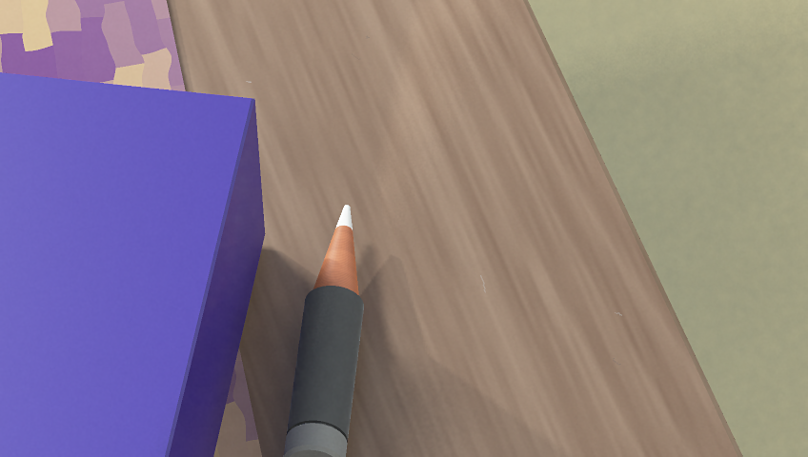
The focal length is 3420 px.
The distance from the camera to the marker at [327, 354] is ninety-three centimetres.
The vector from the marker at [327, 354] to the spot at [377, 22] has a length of fourteen centimetres.
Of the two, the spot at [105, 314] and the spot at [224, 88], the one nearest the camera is the spot at [105, 314].
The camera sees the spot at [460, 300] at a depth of ninety-seven centimetres.
